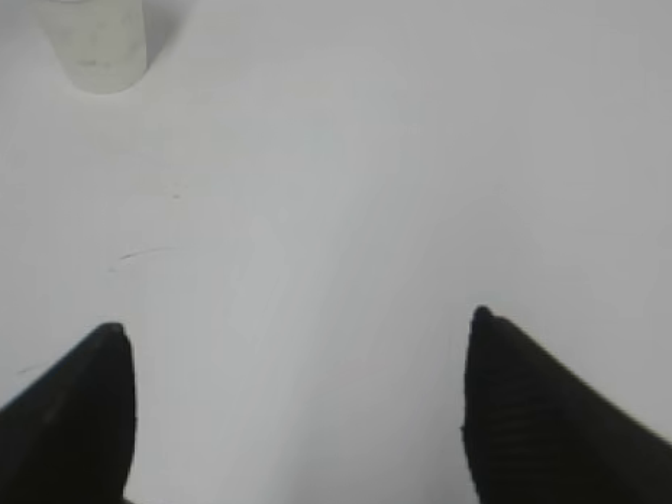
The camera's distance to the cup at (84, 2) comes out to 14.9 inches.
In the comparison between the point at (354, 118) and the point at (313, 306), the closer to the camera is the point at (313, 306).
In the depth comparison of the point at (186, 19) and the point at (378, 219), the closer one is the point at (378, 219).
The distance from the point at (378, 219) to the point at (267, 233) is 2.6 inches.
